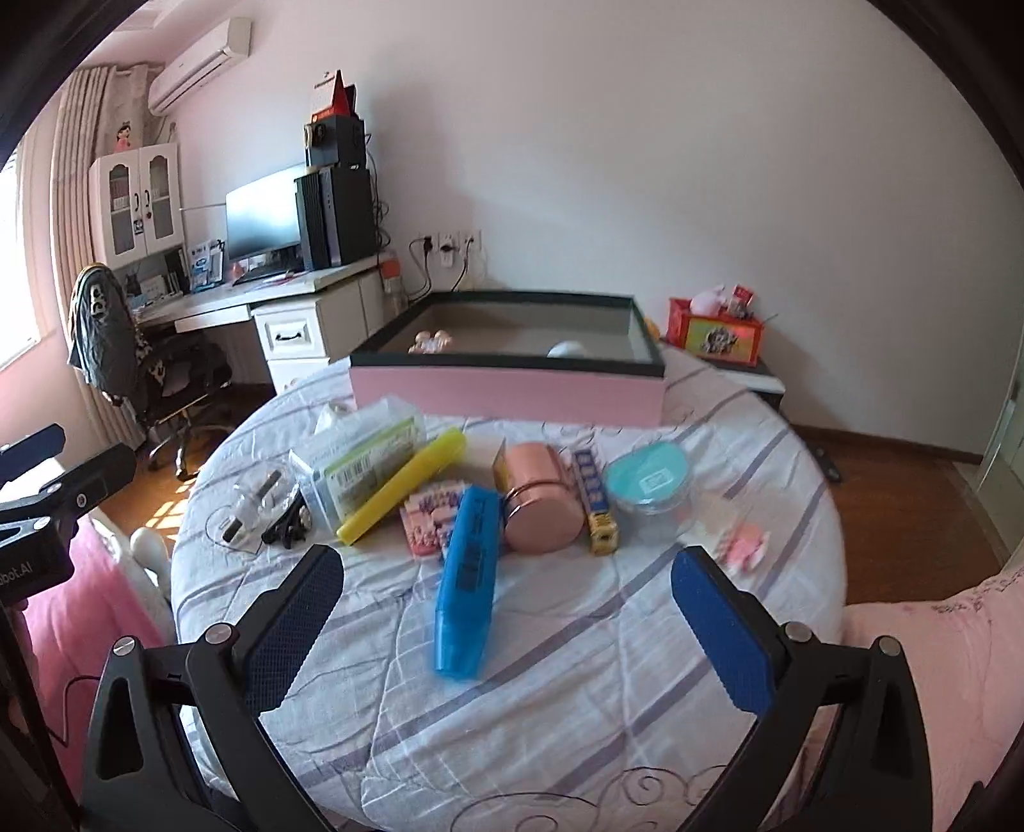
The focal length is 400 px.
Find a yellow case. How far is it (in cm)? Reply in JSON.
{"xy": [403, 484], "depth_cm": 22.9}
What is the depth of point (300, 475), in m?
0.21
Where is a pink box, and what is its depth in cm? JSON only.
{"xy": [504, 388], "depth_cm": 32.4}
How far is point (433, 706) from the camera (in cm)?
13.9
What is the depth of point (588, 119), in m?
1.03
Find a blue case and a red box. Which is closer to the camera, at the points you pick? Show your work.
Blue case: at (467, 578), depth ≈ 17.5 cm
Red box: at (714, 333), depth ≈ 117.2 cm
Depths: 17.5 < 117.2
Closer to the camera: blue case
